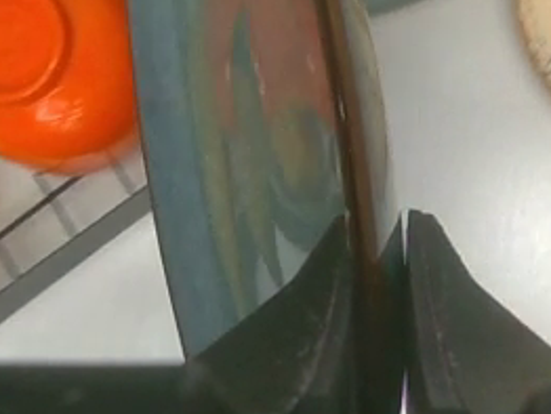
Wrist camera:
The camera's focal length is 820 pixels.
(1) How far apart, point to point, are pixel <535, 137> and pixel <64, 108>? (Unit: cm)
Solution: 21.7 cm
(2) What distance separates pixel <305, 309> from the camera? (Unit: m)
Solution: 0.100 m
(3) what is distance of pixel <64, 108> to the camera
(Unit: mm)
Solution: 361 mm
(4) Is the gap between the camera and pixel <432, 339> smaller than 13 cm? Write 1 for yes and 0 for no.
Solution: 1
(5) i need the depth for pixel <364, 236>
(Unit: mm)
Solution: 117 mm
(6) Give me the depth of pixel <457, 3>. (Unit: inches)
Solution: 15.4 in
